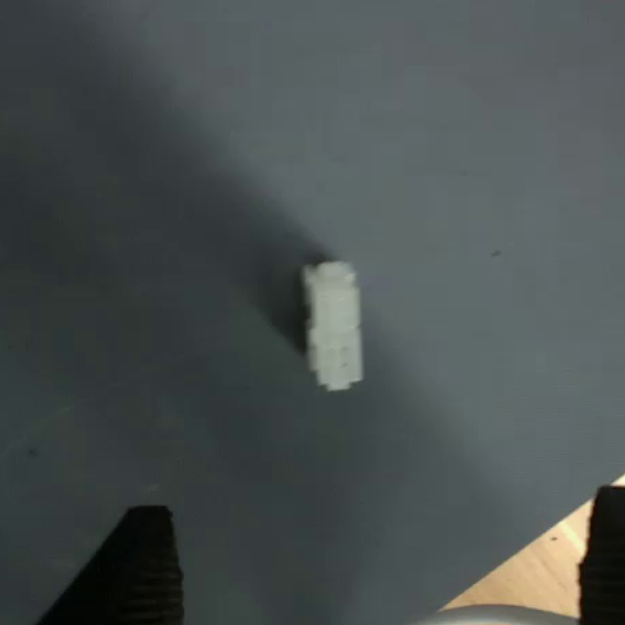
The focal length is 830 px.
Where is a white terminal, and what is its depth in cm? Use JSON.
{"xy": [330, 282], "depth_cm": 20.2}
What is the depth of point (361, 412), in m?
0.232
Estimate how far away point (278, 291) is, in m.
0.220
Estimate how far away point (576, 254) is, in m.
0.227
